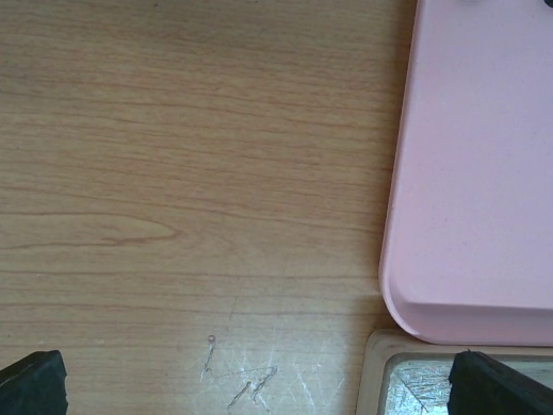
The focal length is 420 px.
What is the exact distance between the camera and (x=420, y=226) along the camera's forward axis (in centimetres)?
18.5

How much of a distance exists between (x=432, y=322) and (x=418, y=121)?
0.291 feet

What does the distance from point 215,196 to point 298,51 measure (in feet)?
0.218

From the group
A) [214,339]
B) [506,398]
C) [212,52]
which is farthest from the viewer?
[214,339]

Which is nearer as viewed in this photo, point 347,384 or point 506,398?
point 506,398

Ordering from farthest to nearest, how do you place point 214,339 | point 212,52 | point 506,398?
1. point 214,339
2. point 212,52
3. point 506,398

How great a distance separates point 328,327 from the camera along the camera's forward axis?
190 millimetres

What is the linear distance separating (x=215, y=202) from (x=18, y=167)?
79 millimetres

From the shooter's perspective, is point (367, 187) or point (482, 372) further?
point (367, 187)

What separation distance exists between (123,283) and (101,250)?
0.055 ft

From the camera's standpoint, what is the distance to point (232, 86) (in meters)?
0.166

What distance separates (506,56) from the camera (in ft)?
0.582

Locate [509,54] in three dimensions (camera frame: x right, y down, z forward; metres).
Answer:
(0.095, -0.062, 0.177)

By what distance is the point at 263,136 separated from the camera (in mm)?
171

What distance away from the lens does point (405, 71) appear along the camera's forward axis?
175mm

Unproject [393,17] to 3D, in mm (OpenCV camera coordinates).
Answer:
(46, -75, 170)

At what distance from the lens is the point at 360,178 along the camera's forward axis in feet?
0.591

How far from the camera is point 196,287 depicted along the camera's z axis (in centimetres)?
17.8

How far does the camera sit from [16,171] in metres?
0.160

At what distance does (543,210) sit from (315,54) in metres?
0.124

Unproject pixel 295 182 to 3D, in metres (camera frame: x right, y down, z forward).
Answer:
(0.008, -0.010, 0.176)

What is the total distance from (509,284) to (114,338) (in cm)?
18.2

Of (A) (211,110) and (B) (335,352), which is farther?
(B) (335,352)
